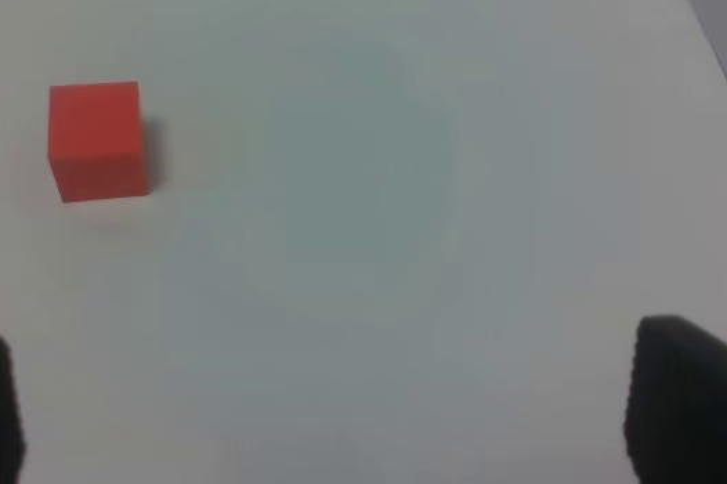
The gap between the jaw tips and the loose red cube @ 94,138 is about 27.3 cm.
